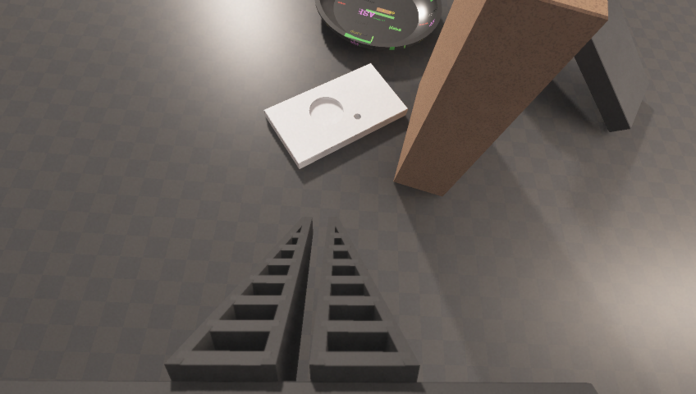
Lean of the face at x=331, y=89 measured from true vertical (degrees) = 90
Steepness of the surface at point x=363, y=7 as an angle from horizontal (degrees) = 0
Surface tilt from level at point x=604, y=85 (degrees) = 90
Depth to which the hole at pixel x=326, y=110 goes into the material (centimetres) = 0.3
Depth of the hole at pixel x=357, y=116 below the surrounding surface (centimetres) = 0.4
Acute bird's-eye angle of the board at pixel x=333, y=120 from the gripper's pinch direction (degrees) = 33
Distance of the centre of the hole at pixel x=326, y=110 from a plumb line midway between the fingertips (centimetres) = 14.0
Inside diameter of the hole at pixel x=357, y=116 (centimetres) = 0.6
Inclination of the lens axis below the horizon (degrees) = 67
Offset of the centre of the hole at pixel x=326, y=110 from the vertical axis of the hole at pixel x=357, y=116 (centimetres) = 2.8
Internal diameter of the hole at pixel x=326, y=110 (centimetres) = 3.1
